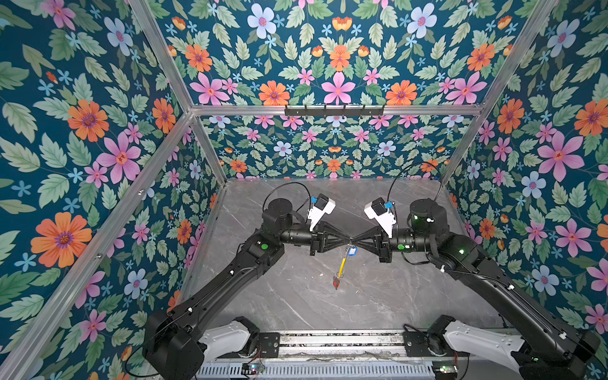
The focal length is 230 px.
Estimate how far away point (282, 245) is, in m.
0.563
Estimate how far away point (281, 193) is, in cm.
117.8
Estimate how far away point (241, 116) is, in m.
0.983
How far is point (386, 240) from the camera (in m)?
0.532
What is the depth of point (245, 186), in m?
1.217
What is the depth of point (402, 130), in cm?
105.1
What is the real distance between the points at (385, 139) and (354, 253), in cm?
65.0
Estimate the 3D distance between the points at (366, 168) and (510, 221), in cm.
63.8
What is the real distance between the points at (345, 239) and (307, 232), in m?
0.103
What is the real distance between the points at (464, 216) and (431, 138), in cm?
40.3
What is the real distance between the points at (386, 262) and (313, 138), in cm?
71.2
